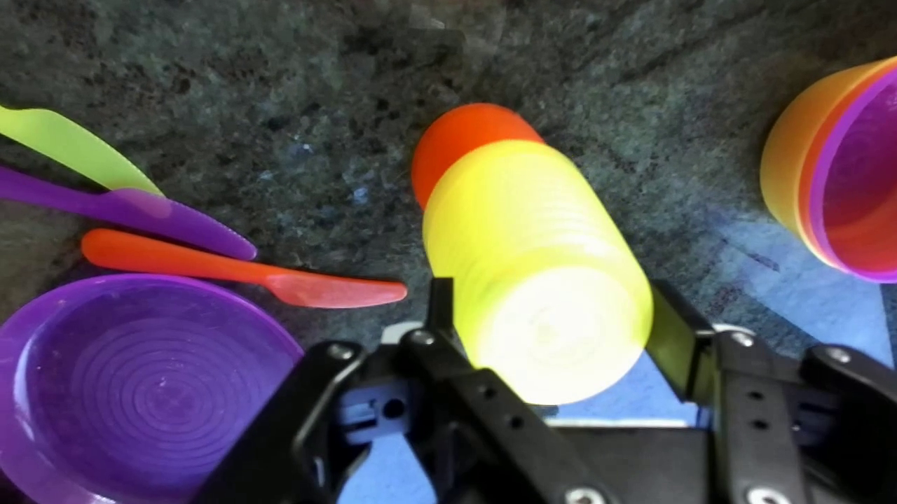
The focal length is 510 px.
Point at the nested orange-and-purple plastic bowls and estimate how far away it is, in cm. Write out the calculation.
Position in the image: (784, 161)
Opposite edges: (828, 75), (828, 264)
Span in pixels = 264 - 75 = 189 px
True span ≈ 10.4 cm
Depth = focal length × true span / span in pixels = 510 × 10.4 / 189 = 28.1 cm
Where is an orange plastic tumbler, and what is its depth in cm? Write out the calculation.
Position in the image: (451, 136)
Opposite edges: (411, 175), (517, 114)
Span in pixels = √((517 - 411)² + (175 - 114)²) = 122 px
True span ≈ 6.3 cm
Depth = focal length × true span / span in pixels = 510 × 6.3 / 122 = 26.3 cm
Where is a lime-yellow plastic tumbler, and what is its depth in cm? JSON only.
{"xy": [526, 223], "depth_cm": 15.4}
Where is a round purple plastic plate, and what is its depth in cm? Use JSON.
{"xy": [169, 392], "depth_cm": 30.9}
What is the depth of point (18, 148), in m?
0.254
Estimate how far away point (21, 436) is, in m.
0.295
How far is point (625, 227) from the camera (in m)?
0.316
